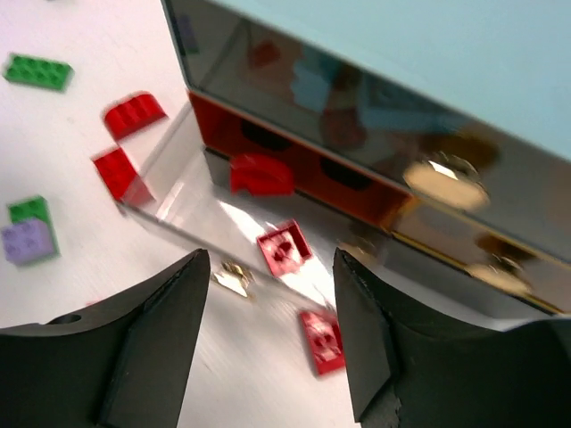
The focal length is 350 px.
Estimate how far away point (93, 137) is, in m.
0.379
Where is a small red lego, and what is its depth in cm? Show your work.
Position in the image: (284, 247)
Edge pixels: (274, 230), (296, 271)
Size in the image = √((296 − 274)² + (271 − 230)²) = 47 px
Actual size ≈ 3.4 cm
Depth = focal length × actual size ÷ size in the image = 350 × 3.4 ÷ 47 = 25.3 cm
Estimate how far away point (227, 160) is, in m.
0.296
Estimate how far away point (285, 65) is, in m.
0.169
